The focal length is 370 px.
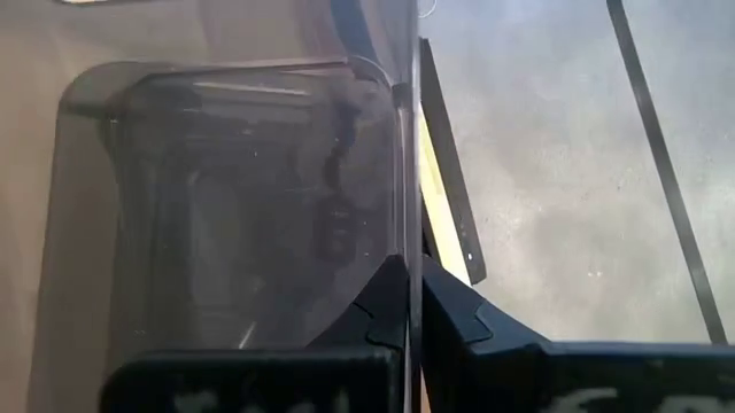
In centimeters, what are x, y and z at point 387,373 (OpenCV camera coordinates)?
(0.2, 1.5, 3.4)

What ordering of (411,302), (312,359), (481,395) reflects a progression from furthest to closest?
1. (411,302)
2. (481,395)
3. (312,359)

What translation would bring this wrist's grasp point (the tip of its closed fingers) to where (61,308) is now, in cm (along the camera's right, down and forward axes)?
(-19.8, 4.2, 11.4)

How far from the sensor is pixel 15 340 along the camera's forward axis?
0.214 metres

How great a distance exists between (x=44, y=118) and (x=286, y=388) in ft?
0.934

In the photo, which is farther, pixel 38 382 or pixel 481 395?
pixel 38 382

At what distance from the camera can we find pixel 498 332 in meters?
0.063

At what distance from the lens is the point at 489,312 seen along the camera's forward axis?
7.0 centimetres

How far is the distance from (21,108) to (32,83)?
0.017 meters

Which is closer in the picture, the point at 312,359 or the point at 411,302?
the point at 312,359

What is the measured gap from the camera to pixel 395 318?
0.068 metres

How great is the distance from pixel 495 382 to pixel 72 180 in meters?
0.279

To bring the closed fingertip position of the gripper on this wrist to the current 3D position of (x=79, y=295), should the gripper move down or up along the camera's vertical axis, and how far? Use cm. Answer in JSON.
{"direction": "down", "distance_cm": 3.5}

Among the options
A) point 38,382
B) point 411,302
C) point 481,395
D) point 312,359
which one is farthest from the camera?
point 38,382

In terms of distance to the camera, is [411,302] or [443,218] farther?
[443,218]

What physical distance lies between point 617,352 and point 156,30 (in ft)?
0.997

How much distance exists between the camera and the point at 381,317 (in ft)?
0.223

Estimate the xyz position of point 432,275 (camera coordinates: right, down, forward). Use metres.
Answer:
(0.015, 0.016, 0.089)

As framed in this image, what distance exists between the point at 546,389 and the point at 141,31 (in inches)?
11.94

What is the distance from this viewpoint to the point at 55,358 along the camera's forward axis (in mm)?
219

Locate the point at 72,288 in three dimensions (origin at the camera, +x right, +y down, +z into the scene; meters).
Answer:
(-0.183, 0.049, 0.226)

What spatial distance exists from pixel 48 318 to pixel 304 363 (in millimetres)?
269

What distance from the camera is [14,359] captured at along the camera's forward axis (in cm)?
21.4

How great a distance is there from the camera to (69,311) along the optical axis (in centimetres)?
22.4

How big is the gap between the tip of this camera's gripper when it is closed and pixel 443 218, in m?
0.169

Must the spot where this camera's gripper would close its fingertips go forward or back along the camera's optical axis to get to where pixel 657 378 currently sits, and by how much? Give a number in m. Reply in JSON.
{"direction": "back", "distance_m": 0.074}

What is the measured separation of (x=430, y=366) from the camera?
8.2 cm
